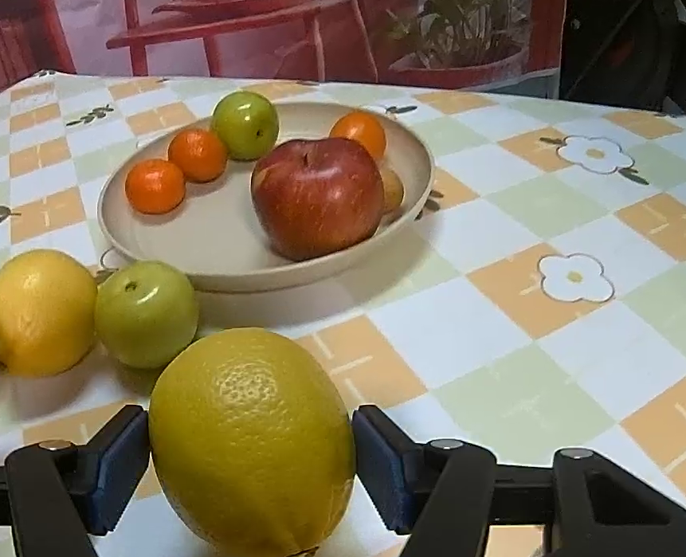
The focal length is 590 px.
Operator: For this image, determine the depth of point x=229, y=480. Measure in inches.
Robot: 4.6 in from the camera.
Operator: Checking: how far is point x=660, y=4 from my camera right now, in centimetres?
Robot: That's 103.1 cm.
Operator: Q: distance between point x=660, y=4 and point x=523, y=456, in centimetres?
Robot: Around 120.6 cm.
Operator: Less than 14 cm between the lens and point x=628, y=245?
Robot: no
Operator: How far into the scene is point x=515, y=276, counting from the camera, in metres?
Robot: Roughly 0.293 m.
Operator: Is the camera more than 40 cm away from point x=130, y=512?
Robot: no
